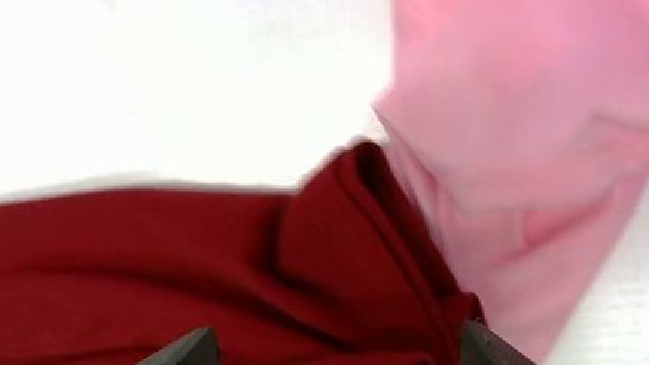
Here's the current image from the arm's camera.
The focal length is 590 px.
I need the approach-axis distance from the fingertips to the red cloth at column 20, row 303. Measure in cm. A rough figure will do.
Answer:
approximately 10 centimeters
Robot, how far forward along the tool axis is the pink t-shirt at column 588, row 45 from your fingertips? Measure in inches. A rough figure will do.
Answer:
approximately 4 inches
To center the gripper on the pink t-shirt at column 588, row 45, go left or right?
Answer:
right
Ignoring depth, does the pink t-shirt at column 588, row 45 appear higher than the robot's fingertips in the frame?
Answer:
yes
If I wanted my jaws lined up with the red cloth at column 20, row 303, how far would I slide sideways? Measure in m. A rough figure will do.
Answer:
left: 0.17 meters
